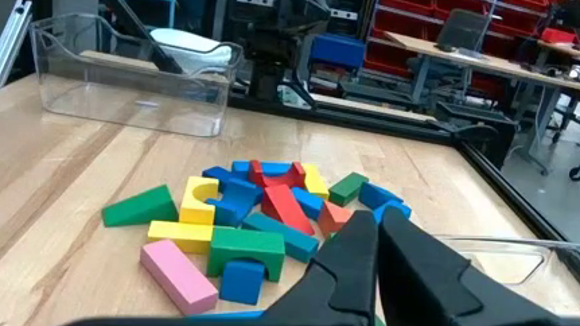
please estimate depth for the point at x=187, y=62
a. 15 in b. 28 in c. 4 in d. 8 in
b

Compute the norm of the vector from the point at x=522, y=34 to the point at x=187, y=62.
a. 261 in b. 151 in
b

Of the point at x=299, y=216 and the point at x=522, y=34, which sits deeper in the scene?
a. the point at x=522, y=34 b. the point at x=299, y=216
a

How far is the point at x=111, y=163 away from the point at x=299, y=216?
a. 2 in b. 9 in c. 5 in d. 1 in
b

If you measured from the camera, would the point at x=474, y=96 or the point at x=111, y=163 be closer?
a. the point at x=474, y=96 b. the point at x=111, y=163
b

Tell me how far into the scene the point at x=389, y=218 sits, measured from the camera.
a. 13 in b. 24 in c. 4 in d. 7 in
c

